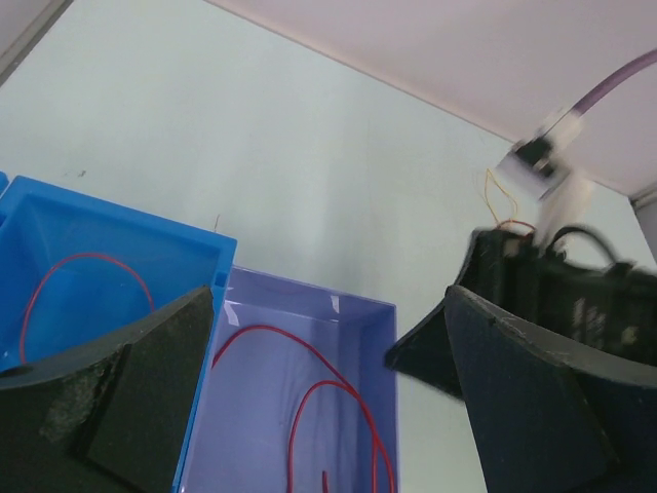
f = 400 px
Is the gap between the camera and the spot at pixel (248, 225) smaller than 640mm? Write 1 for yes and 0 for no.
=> 1
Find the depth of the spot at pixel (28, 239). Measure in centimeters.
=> 28.3
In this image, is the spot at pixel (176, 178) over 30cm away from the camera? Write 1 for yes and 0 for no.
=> 1
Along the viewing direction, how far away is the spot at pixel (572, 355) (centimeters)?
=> 8.3
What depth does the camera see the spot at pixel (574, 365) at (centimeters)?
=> 7.7
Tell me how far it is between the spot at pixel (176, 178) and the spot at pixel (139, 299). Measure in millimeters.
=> 147
